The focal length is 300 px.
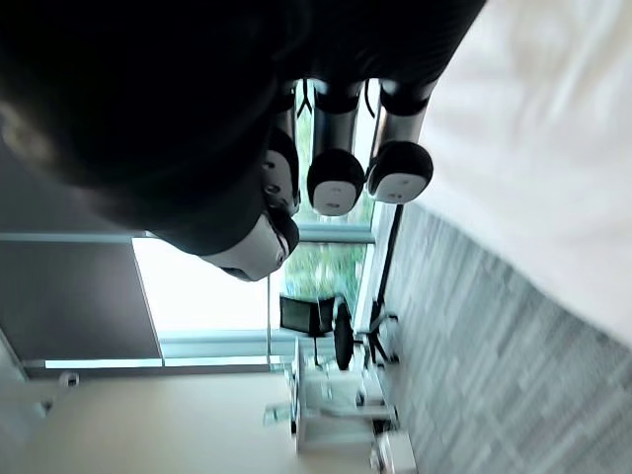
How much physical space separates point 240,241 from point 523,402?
63.09 inches

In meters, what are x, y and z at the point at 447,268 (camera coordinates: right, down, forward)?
(0.823, 0.114, 1.756)

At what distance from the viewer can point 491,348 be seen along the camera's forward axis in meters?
1.418

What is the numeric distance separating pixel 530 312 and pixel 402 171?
1397 mm

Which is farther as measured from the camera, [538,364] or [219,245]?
[538,364]

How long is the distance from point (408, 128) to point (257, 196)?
8.3 cm

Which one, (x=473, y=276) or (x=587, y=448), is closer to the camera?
(x=587, y=448)

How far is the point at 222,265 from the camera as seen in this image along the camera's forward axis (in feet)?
0.353

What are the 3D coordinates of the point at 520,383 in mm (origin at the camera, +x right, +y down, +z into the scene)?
(894, 567, 1247)

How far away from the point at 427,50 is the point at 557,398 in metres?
1.457

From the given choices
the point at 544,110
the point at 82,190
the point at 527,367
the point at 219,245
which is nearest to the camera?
the point at 82,190

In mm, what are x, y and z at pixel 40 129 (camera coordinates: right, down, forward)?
(-44, -20, 49)

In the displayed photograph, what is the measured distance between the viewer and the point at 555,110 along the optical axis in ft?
1.316

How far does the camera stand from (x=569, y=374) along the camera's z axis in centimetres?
104.0

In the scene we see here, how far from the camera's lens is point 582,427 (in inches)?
38.87

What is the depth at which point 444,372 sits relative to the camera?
180.4 cm

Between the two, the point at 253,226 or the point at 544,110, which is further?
the point at 544,110

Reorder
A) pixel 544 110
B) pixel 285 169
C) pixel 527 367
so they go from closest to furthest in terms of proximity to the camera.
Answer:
pixel 285 169 < pixel 544 110 < pixel 527 367

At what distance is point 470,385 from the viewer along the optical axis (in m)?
1.572

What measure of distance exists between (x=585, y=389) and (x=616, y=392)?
0.107m

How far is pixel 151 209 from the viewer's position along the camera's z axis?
2.60 inches

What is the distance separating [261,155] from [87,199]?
3.8 centimetres

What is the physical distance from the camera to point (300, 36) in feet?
0.262
